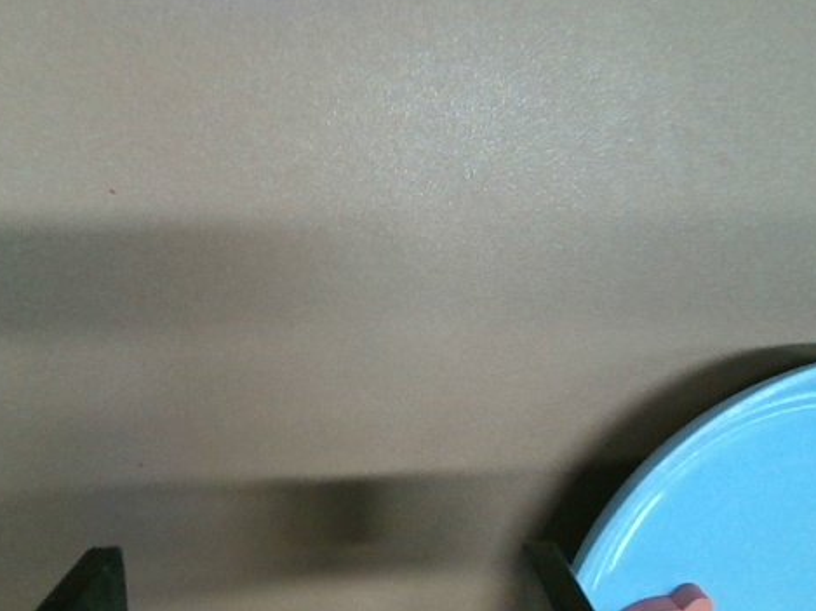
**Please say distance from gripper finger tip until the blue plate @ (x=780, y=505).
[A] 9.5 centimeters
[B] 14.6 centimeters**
B

